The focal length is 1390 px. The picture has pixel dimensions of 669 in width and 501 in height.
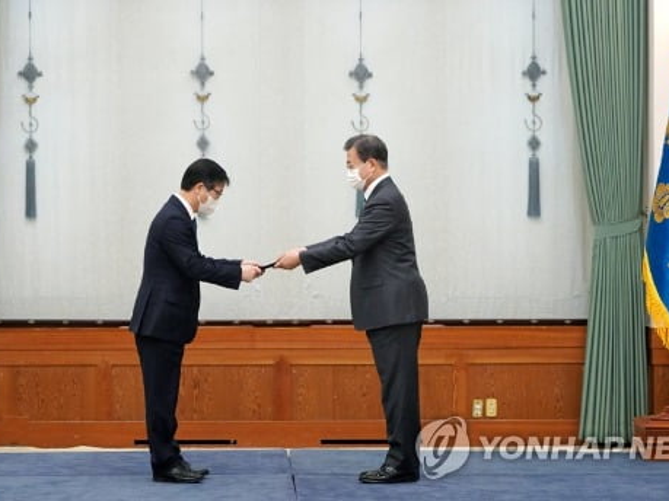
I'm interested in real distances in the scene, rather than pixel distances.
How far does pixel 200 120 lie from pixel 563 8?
2.09 meters

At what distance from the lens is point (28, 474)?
6418 millimetres

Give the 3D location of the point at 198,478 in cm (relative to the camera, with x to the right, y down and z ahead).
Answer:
(-60, 100, 610)

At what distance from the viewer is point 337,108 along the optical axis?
7.75 metres

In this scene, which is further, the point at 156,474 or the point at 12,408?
the point at 12,408

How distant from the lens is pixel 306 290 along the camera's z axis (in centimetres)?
776

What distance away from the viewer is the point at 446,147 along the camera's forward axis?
7784 millimetres

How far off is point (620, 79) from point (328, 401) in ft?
7.78

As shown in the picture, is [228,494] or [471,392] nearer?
[228,494]

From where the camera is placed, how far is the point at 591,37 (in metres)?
7.62

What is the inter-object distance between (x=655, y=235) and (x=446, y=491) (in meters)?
2.06

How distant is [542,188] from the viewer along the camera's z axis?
781 centimetres

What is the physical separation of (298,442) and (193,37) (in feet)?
7.59

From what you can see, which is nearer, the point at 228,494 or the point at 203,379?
the point at 228,494

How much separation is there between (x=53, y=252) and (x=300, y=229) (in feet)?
4.54

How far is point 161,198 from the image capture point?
7.71m

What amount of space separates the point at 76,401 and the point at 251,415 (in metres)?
0.97

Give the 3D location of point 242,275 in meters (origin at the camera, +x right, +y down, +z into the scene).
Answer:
(-0.41, 0.11, 6.15)

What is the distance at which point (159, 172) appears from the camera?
7.72 m

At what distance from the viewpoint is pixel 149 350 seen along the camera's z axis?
5.95 metres

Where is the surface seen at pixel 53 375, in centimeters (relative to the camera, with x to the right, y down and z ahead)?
(-155, 69, 762)
